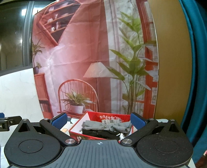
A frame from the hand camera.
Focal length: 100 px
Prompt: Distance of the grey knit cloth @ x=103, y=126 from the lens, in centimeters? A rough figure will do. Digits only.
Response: 51

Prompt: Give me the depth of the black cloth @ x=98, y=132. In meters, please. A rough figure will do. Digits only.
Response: 0.47

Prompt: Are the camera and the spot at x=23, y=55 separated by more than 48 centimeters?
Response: Yes.

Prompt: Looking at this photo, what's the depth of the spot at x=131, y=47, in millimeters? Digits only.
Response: 650

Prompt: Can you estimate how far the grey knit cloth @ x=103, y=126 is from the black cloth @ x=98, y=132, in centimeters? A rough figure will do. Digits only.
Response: 6

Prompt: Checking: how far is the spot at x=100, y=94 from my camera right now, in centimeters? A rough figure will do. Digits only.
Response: 82

